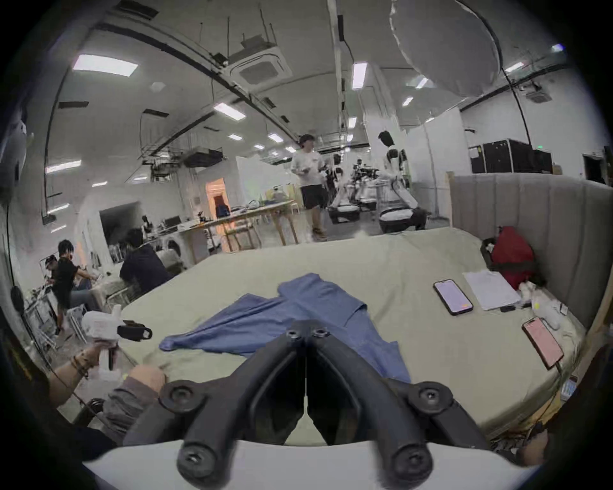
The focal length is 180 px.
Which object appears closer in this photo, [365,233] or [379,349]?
[379,349]

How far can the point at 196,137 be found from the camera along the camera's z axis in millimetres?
6277

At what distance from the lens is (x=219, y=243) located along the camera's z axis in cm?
433.1

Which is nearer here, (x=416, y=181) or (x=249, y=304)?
(x=249, y=304)

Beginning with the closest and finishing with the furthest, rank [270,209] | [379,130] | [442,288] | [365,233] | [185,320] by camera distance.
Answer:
[442,288] < [185,320] < [270,209] < [365,233] < [379,130]

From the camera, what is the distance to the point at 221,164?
22.149 ft

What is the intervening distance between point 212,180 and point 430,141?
8.03 m

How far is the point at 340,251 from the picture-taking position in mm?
1009

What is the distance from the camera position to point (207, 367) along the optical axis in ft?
1.15

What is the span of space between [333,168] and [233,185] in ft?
16.24

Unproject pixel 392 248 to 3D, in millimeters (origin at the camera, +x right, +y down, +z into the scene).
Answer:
(455, 15, 895)

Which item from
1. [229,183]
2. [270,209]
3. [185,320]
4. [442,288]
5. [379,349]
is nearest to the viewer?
[379,349]

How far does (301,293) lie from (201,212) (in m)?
4.33

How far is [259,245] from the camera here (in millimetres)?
3738

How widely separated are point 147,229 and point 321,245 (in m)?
6.33

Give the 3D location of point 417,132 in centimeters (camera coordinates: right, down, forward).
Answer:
(214.4, -217.5, 261.6)

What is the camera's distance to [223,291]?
779 mm

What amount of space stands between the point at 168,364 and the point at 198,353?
11.1 cm

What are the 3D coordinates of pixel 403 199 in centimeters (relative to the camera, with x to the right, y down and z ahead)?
(140.4, -65.8, 233.6)

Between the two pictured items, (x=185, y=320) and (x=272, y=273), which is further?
(x=272, y=273)

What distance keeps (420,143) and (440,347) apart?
12.330ft

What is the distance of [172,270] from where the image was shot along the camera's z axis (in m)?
1.88

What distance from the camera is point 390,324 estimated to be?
0.40m
